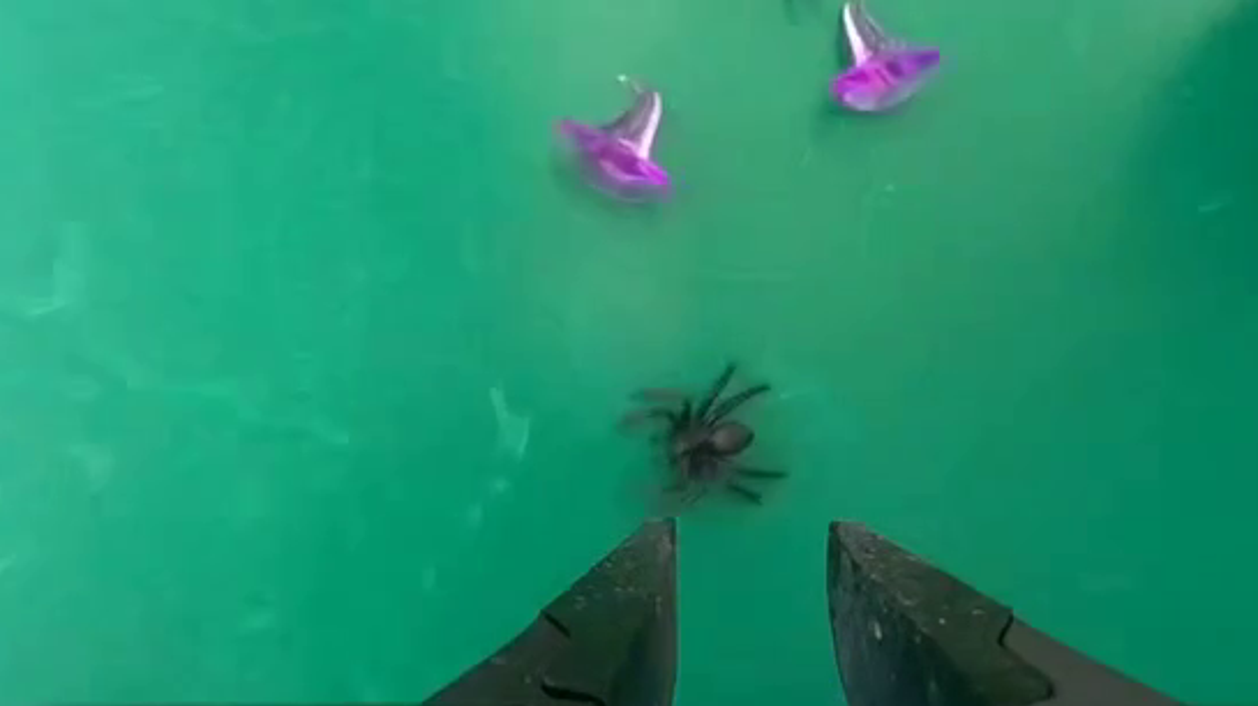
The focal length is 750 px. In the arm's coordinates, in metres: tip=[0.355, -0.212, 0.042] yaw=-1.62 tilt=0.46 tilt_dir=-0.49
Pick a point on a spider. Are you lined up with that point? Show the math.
Spider: pixel (705, 439)
Going straight down, the gripper lands at: (695, 529)
Gap right in the image ≈ 0.002 m
Gap up in the image ≈ 0.018 m
Image right, in the arm's axes = (cos(yaw), sin(yaw)) = (cos(-1.62), sin(-1.62)) = (-0.049, -0.999)
Image up, in the arm's axes = (-sin(yaw), cos(yaw)) = (0.999, -0.049)
Move = gap right × image right + gap up × image up = 0.002 × (-0.049, -0.999) + 0.018 × (0.999, -0.049) = (0.018, -0.003) m
Target = tip + move = (0.355, -0.212) + (0.018, -0.003) = (0.373, -0.215) m
Length of the move = √(0.018² + (-0.003)²) = 0.018 m
Lined up (within 0.02 m)? 0.018 < 0.02, so yes
